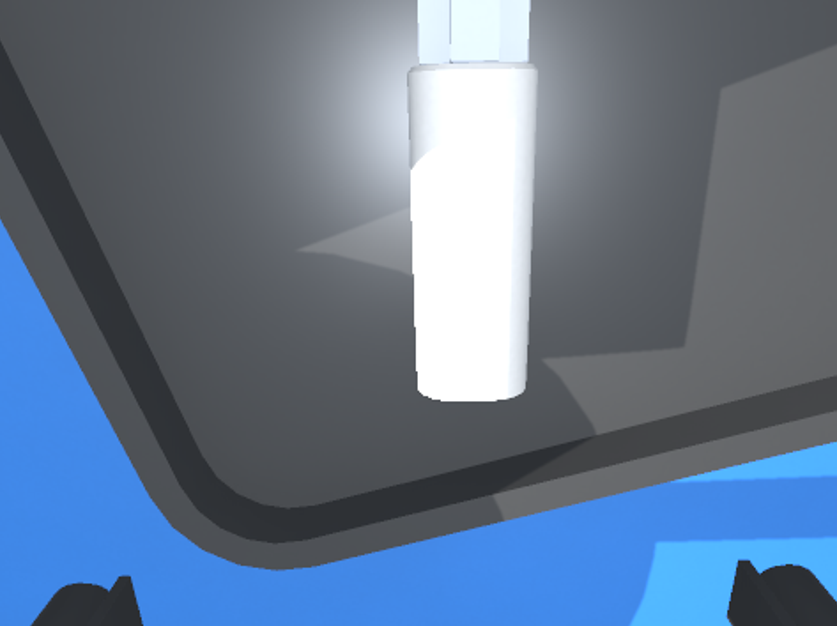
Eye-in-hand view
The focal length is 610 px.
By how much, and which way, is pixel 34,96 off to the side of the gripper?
49mm left.
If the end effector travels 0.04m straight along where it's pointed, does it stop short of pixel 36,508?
No.
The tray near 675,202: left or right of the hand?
Right.
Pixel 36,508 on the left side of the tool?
Yes.
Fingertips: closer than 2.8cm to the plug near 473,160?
No.
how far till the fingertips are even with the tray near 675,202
13mm.
